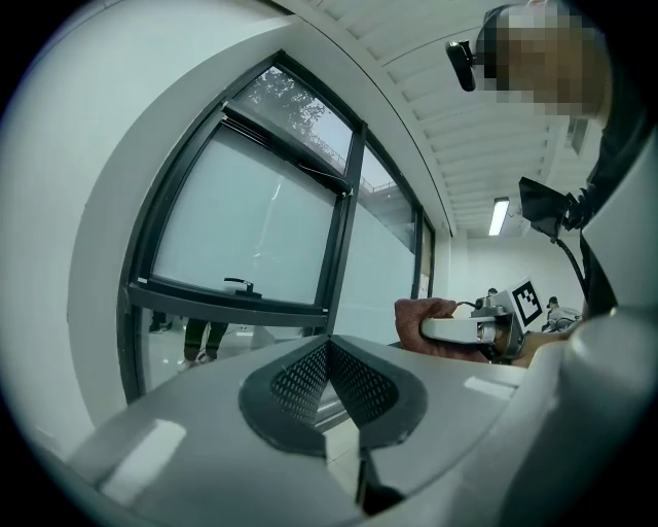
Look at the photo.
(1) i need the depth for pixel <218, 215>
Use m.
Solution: 0.561
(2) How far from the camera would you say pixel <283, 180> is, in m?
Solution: 0.764
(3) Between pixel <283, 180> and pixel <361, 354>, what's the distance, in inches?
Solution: 34.7
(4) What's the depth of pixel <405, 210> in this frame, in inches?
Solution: 74.2
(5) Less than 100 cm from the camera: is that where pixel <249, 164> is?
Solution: Yes
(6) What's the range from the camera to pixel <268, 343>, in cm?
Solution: 77.9
